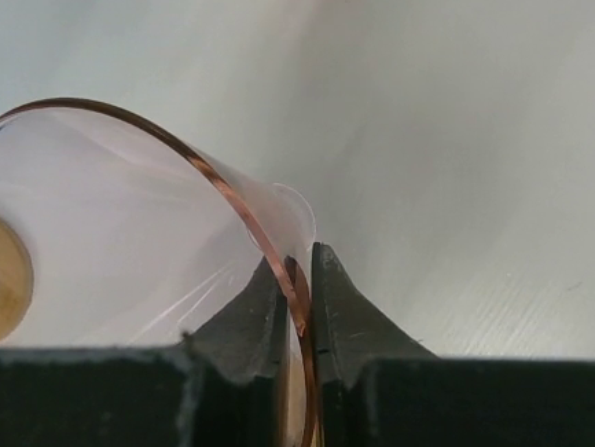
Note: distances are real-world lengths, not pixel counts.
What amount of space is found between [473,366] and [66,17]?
0.49 m

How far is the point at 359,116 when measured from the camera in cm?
39.1

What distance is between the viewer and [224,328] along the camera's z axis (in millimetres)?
88

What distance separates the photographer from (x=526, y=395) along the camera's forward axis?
32mm

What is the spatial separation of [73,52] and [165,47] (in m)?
0.08

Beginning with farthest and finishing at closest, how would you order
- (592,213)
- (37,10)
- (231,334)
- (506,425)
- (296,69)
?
1. (37,10)
2. (296,69)
3. (592,213)
4. (231,334)
5. (506,425)

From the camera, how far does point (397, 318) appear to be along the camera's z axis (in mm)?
388

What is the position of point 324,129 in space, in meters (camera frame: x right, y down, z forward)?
(0.020, -0.070, 0.397)

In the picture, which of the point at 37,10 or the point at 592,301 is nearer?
the point at 592,301

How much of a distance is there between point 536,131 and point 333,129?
0.14 meters

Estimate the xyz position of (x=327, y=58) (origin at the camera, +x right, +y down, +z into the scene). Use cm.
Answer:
(2.3, -12.3, 39.5)

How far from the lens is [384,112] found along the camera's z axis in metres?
0.39

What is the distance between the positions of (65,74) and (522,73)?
0.36 meters

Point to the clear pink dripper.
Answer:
[109, 231]

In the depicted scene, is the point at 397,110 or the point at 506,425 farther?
the point at 397,110

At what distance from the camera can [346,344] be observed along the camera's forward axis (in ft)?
0.26

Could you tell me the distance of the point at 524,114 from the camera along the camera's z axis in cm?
36.5

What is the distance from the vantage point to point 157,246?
0.14 meters
